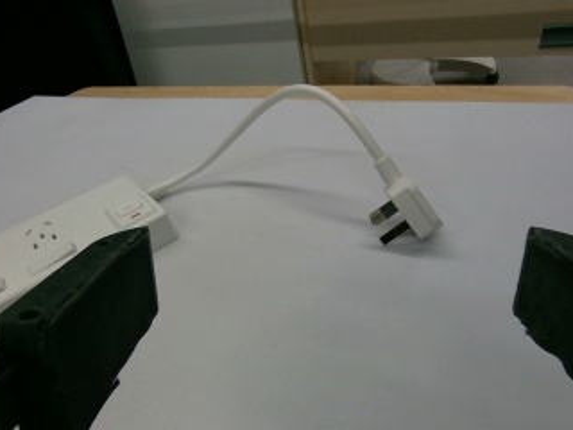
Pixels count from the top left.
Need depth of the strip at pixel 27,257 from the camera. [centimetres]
26.2 centimetres
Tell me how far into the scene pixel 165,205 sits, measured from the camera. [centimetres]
33.1 centimetres
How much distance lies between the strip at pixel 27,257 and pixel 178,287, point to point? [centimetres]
10.6 centimetres
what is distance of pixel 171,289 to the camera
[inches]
9.8 inches
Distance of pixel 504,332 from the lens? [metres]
0.186 metres
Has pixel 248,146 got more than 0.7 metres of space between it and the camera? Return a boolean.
False
